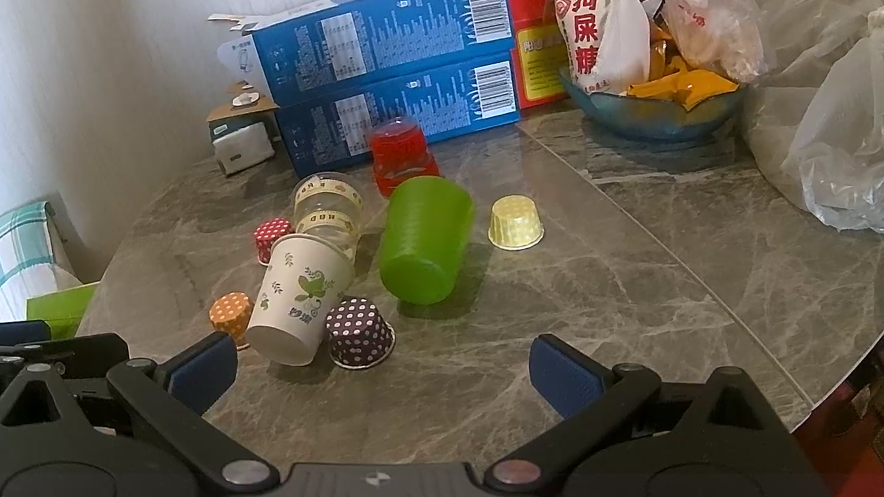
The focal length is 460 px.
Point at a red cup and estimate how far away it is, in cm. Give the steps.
Pixel: (399, 159)
Edge pixels: (372, 166), (426, 143)
Size in the image = √((426 - 372)² + (166 - 143)²) = 59 px
True size ≈ 6.2 cm
Depth = focal length · true size / size in the image = 460 · 6.2 / 59 = 48.3 cm
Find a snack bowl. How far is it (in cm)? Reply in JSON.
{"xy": [653, 107], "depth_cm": 39.4}
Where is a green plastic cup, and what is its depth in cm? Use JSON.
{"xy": [424, 240], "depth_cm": 33.1}
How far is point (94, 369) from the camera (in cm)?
15.7
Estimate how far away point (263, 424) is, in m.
0.291
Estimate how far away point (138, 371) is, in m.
0.085
